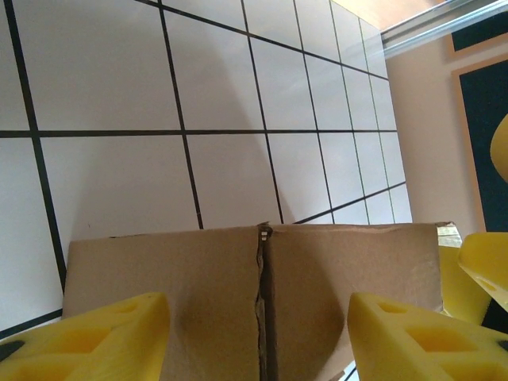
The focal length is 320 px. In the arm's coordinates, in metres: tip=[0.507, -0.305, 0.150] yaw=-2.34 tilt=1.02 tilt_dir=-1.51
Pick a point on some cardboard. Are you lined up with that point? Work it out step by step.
Cardboard: pixel (258, 294)
Spot straight below the gripper: (257, 306)
Offset right in the image ≈ -0.014 m
Offset up in the image ≈ 0.006 m
Image right, in the arm's axes = (cos(yaw), sin(yaw)) = (cos(-2.34), sin(-2.34)) = (-0.696, -0.718)
Image up, in the arm's axes = (-sin(yaw), cos(yaw)) = (0.718, -0.696)
Move = offset right × image right + offset up × image up = -0.014 × (-0.696, -0.718) + 0.006 × (0.718, -0.696) = (0.014, 0.006) m
Goal = tip + move = (0.507, -0.305) + (0.014, 0.006) = (0.521, -0.299) m
Distance to move = √(0.014² + 0.006²) = 0.015 m
Lined up (within 0.02 m)? 0.015 < 0.02, so yes
